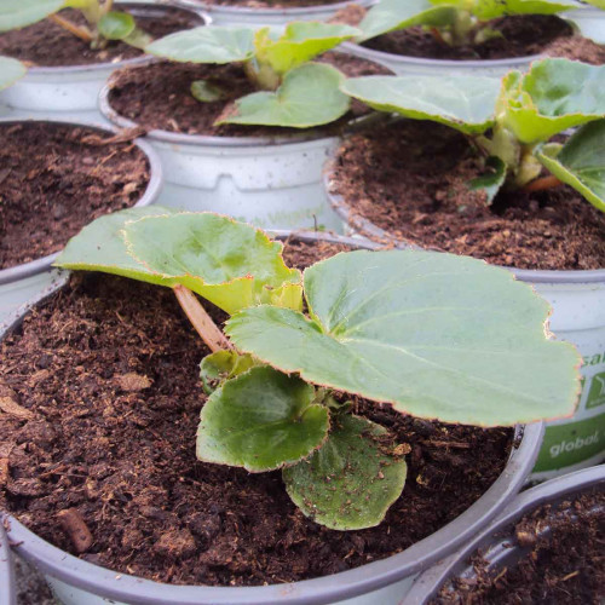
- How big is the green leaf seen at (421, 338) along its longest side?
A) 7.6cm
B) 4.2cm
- A) 7.6cm
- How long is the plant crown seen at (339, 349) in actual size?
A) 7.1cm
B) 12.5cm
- B) 12.5cm
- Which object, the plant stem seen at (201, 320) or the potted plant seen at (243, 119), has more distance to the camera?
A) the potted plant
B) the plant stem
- A) the potted plant
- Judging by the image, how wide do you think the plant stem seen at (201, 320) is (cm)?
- 0.5cm.
